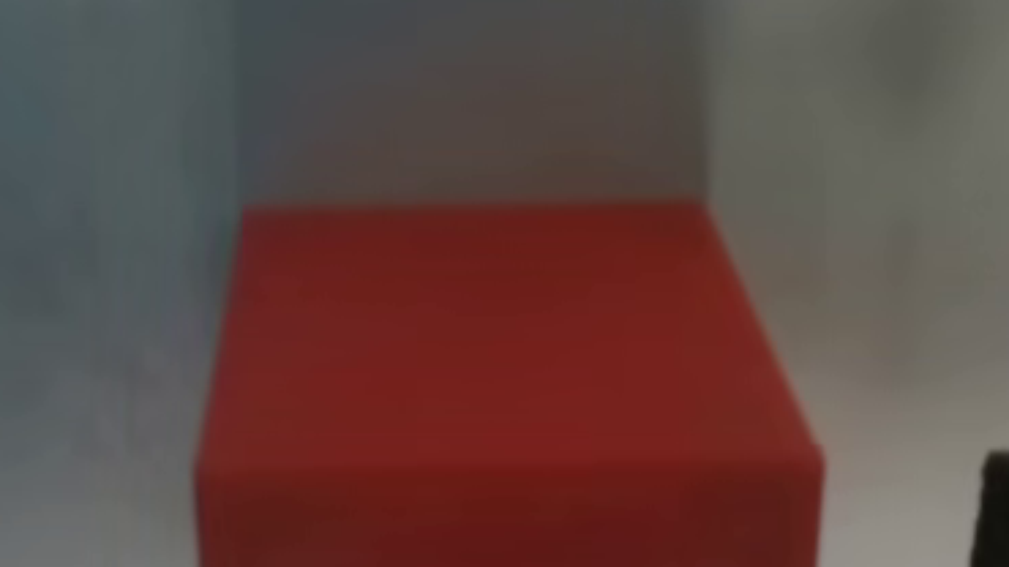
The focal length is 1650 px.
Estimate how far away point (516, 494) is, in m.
0.111
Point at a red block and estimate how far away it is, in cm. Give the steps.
Position in the image: (511, 464)
Endpoints: (197, 477), (822, 477)
Span in the image = 822 − 197 = 625 px
True span ≈ 4.1 cm
Distance = focal length × true span ÷ span in the image = 1650 × 4.1 ÷ 625 = 10.8 cm
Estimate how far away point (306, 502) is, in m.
0.111
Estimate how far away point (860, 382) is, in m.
0.158
